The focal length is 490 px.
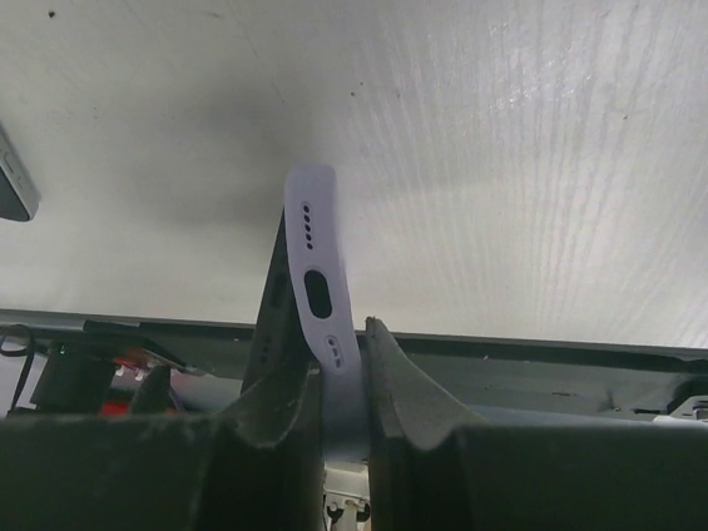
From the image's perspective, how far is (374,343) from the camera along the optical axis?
11.5cm

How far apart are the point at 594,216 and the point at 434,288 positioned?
90 mm

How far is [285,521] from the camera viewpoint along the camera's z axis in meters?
0.061

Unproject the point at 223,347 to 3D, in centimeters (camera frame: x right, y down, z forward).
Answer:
(-10.8, 6.8, 40.5)

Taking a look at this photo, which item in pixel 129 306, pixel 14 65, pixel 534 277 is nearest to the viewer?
pixel 14 65

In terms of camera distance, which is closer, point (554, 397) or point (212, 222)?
point (212, 222)

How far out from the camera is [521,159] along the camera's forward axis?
148mm

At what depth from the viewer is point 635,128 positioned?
13.0 centimetres

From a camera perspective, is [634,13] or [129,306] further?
[129,306]

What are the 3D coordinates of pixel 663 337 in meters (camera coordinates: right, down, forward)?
(0.160, 0.037, 0.251)

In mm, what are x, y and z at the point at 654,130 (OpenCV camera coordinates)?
(80, -36, 130)

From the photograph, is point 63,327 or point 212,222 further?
point 63,327

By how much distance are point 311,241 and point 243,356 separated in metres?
0.335

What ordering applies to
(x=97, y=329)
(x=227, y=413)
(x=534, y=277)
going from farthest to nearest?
(x=97, y=329) → (x=534, y=277) → (x=227, y=413)

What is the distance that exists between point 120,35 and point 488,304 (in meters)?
0.195

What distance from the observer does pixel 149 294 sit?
324mm

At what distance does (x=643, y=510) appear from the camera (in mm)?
30

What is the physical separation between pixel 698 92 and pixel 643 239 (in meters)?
0.071

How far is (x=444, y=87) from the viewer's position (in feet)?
0.420

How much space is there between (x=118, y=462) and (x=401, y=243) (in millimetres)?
179

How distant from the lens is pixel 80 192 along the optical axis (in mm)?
209

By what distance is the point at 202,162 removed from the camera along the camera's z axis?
17.6cm

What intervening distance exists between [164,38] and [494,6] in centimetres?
8.3
